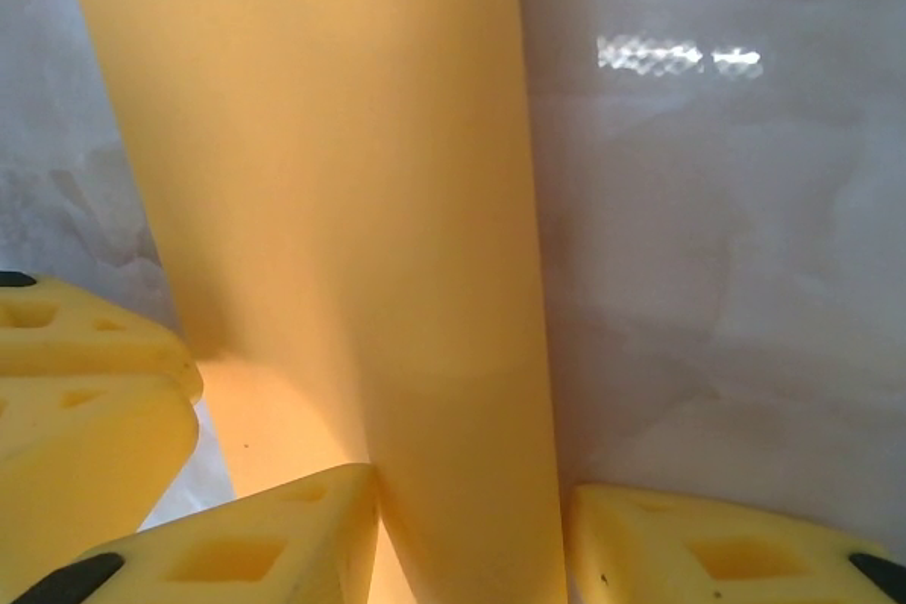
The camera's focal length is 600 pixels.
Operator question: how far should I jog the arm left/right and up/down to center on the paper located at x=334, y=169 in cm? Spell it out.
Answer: Left: two centimetres, then up: five centimetres
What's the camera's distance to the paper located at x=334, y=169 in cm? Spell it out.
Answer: Seven centimetres
